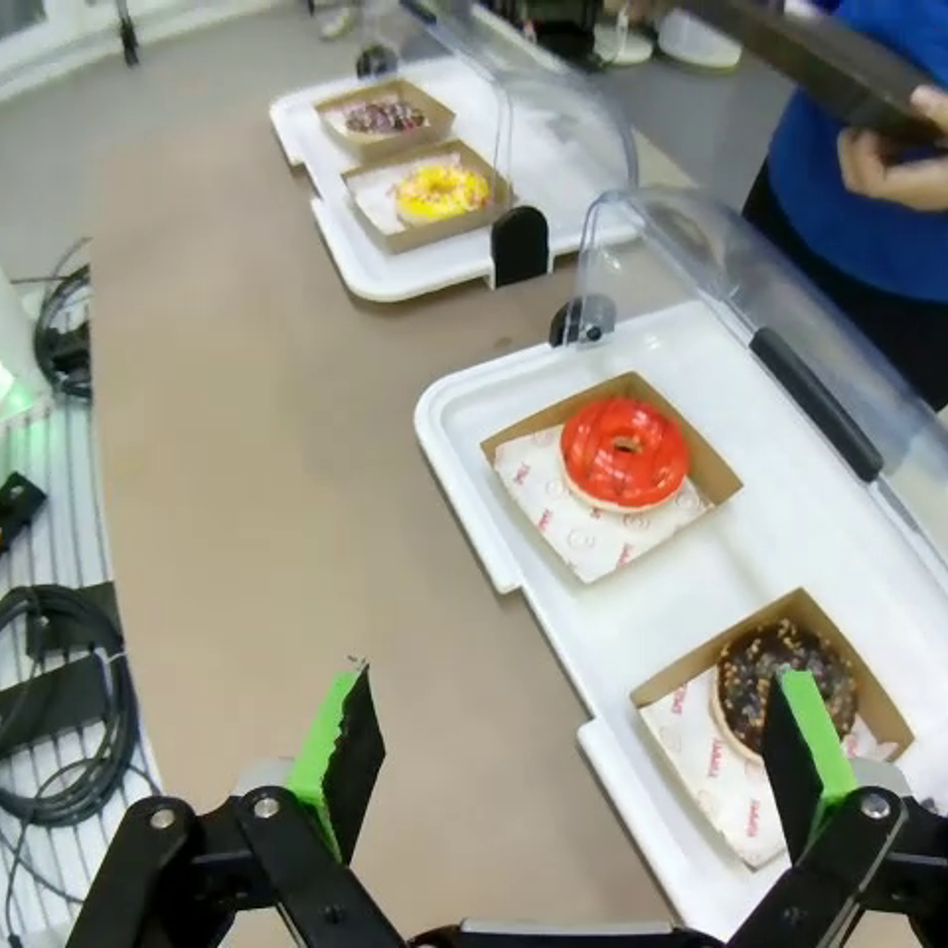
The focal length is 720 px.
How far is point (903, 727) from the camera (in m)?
0.400
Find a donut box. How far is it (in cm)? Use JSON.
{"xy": [597, 542], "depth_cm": 48.8}
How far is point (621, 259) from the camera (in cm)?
48.9
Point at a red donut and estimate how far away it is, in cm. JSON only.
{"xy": [627, 463], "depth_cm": 48.5}
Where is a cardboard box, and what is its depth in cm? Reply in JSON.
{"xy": [372, 149], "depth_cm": 72.6}
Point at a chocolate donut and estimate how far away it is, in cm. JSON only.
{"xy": [767, 650], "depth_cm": 42.1}
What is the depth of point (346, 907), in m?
0.072
